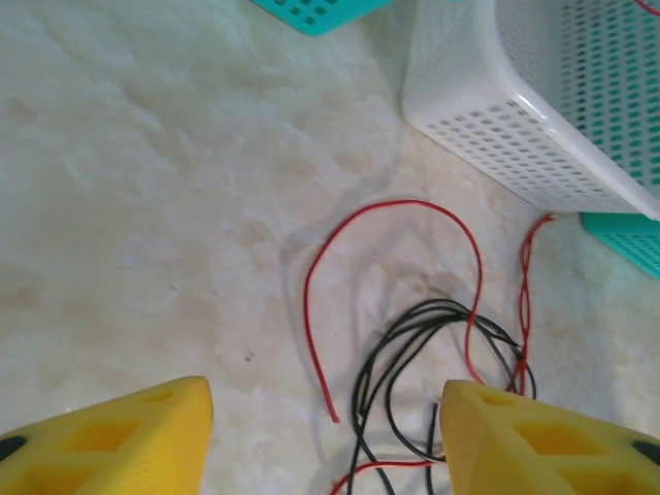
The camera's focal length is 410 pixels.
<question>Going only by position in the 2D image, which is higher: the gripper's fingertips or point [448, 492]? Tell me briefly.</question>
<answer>In the 2D image, the gripper's fingertips appear higher than point [448, 492].</answer>
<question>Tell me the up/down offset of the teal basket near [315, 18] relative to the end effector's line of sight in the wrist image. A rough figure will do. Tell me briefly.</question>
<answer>Roughly 4 inches up.</answer>
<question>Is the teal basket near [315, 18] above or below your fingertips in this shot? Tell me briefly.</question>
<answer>In the shot, the teal basket near [315, 18] is above the fingertips.</answer>
